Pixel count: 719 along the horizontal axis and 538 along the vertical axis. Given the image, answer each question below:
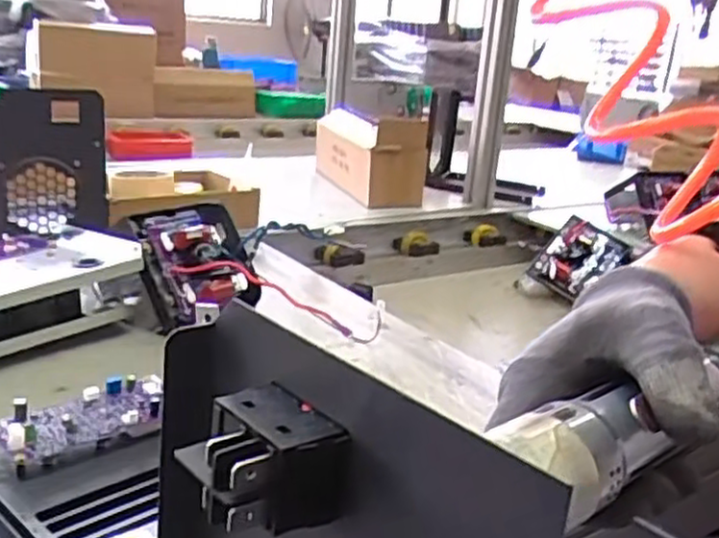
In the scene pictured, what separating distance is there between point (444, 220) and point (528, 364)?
0.967 meters

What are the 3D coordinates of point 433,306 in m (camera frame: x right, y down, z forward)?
(0.115, 0.059, 1.171)

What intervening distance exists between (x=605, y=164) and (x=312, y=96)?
109.5cm

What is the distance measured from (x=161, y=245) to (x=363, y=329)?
0.721 feet

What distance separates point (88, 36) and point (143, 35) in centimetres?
21.7

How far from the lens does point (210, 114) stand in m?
2.358

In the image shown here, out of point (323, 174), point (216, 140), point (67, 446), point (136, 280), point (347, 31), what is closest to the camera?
point (67, 446)

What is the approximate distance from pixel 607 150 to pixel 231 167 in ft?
3.969

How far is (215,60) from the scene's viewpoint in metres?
2.577

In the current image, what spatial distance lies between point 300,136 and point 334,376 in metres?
2.267

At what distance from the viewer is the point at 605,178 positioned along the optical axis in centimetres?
215.1

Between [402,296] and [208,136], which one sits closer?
[402,296]

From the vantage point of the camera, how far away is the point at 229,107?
2.415m

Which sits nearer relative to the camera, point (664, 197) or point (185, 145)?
point (664, 197)

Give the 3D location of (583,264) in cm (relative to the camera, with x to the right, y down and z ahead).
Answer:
(33.6, -0.6, 113.5)

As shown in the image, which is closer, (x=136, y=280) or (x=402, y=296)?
(x=136, y=280)

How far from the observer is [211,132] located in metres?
2.315

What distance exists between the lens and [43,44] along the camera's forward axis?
2.098 meters

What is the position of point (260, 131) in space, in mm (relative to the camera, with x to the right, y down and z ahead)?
(-292, -409, 2250)

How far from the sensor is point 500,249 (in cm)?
128.7

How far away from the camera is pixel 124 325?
69.2 centimetres

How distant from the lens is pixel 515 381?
0.312 m

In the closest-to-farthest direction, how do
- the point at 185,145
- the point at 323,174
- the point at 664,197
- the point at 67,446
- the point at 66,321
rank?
the point at 67,446 < the point at 66,321 < the point at 664,197 < the point at 323,174 < the point at 185,145
